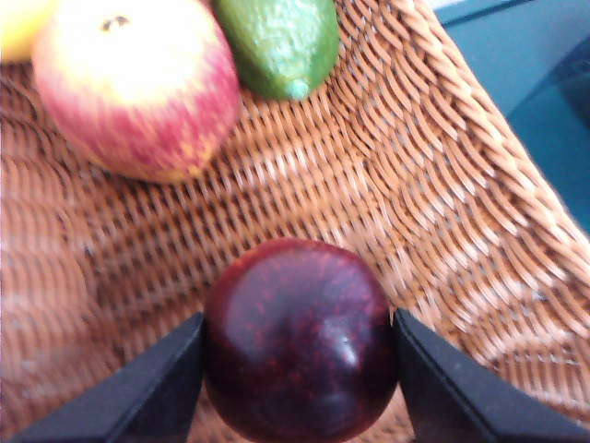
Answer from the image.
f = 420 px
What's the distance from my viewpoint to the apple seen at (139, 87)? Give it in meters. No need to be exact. Maybe 0.13 metres.
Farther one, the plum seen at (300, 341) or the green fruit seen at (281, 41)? The green fruit, it's more distant.
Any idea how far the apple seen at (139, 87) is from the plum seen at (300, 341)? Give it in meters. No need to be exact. 0.09 metres
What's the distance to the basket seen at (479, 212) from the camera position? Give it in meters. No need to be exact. The depth is 0.16 metres.
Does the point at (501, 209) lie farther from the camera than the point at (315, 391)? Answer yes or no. Yes.
